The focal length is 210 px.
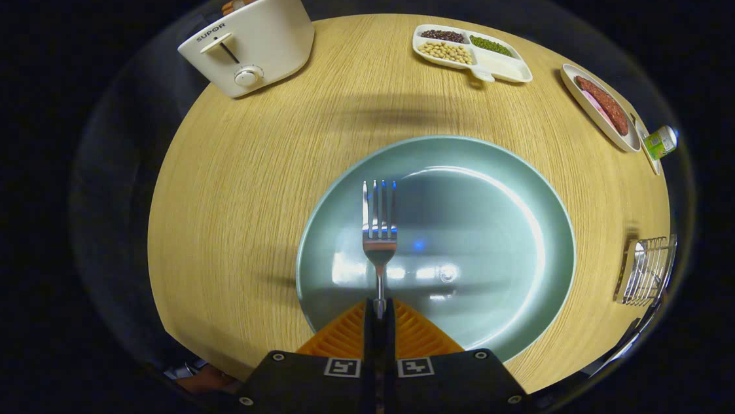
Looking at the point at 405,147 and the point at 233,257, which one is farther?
the point at 233,257

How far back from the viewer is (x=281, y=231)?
0.183 m

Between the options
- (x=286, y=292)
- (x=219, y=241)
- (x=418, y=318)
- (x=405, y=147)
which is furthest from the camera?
(x=219, y=241)

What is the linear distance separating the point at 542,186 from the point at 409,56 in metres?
0.248

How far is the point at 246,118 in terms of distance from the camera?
0.224 metres

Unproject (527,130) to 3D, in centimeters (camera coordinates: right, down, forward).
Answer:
(17.3, -9.9, 17.2)

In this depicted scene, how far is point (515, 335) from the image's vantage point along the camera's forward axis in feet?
0.386

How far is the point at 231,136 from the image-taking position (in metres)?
0.221

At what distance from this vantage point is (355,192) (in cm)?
15.4

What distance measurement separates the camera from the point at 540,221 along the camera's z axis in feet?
0.445

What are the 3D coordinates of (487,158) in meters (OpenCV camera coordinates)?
(0.092, -0.044, 0.144)

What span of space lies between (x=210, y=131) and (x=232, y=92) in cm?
7.3

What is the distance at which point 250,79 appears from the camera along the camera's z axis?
190mm

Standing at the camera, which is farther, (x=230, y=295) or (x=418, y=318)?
(x=230, y=295)

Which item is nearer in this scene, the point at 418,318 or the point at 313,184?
the point at 418,318

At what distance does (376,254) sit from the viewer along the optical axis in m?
0.139

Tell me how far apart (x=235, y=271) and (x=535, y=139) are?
0.357 metres

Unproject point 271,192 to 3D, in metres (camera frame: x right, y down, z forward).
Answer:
(-0.093, -0.016, 0.194)

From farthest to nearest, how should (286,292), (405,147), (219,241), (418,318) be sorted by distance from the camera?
(219,241) > (286,292) > (405,147) > (418,318)

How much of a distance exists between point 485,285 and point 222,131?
14.17 inches

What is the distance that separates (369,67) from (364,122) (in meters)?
0.113

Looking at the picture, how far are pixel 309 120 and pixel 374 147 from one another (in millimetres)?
84

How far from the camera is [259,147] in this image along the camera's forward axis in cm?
20.8
